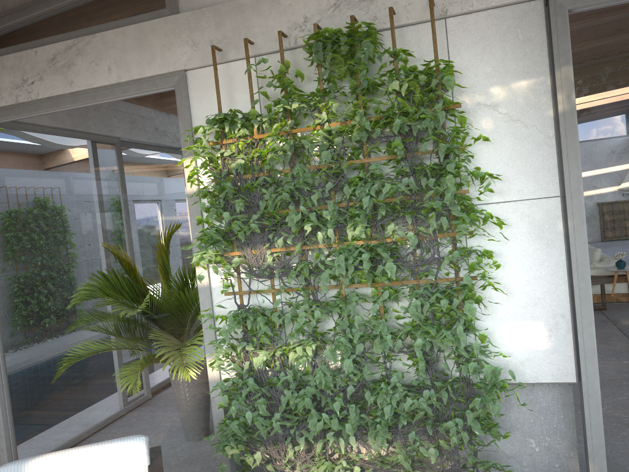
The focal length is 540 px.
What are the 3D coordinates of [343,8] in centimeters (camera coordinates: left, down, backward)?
(-15, -121, -291)

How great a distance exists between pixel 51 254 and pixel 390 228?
2328 mm

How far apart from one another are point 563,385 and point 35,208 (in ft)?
11.2

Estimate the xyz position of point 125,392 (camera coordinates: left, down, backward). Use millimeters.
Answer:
(1234, 1021, -3558)

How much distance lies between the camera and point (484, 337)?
8.90ft

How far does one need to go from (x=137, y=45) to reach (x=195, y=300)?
158 centimetres

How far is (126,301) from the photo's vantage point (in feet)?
11.5

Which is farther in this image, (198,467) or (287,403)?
(198,467)

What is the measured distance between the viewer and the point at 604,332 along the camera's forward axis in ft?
8.86

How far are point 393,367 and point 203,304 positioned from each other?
1191mm

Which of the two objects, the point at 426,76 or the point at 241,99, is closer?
the point at 426,76

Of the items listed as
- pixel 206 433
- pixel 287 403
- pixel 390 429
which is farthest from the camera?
pixel 206 433

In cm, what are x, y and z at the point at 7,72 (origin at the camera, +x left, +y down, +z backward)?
(202, -108, -358)

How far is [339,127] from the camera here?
2.78 meters

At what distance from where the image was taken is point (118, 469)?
2.50m

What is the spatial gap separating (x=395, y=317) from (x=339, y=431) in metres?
0.69

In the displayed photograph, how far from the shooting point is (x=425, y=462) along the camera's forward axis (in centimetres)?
284

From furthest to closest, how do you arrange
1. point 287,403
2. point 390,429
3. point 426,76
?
point 287,403, point 390,429, point 426,76

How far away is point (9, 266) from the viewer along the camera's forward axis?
3.76 m

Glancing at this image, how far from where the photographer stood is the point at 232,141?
9.94 feet

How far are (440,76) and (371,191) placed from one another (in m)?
0.65

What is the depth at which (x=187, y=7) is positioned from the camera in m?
3.21

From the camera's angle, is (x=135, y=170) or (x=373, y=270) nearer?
(x=373, y=270)
